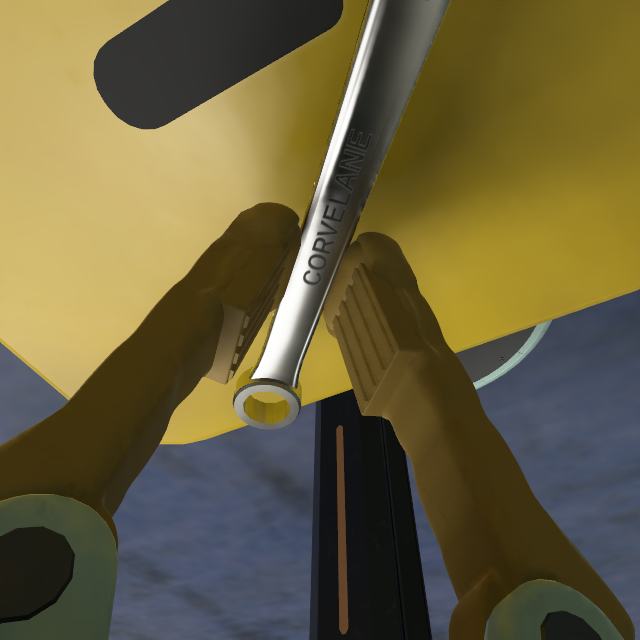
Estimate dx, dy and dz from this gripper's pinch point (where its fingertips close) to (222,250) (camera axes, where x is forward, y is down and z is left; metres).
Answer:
(-0.025, -0.001, 0.019)

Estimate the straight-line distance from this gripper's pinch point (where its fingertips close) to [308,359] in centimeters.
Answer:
7.3

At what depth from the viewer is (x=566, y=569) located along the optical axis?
74 millimetres

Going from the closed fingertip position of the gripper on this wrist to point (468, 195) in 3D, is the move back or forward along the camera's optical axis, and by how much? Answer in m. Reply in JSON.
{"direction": "forward", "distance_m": 0.023}

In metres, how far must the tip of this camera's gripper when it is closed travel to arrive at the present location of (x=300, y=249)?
0.009

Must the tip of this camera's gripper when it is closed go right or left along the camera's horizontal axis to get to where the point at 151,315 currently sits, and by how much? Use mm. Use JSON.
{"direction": "left", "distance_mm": 28}

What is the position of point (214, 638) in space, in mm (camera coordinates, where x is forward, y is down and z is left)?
(2010, 1261, 418)

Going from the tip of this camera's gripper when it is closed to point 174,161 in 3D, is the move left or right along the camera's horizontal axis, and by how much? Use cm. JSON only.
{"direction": "left", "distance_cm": 4.2}

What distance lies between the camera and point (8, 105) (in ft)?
0.469

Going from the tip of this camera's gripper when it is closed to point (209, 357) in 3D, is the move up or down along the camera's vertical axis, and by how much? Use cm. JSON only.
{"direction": "down", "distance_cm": 2.2}

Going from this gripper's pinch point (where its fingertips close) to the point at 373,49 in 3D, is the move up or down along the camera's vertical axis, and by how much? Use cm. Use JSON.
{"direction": "up", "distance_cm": 3.9}

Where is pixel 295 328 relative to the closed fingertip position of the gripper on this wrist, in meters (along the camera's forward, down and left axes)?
(0.008, 0.017, 0.005)

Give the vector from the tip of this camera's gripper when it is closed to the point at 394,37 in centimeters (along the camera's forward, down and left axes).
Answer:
(-3.6, -4.1, -1.6)

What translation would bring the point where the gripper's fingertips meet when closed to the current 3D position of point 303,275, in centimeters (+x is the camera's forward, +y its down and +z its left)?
(-0.3, 0.3, 0.3)

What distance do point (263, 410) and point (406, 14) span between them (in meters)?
0.119

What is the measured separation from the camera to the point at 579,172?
0.501 ft

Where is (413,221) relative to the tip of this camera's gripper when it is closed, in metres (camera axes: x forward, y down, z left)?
(0.028, -0.017, -0.032)

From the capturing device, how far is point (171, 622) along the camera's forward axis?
6.306 ft
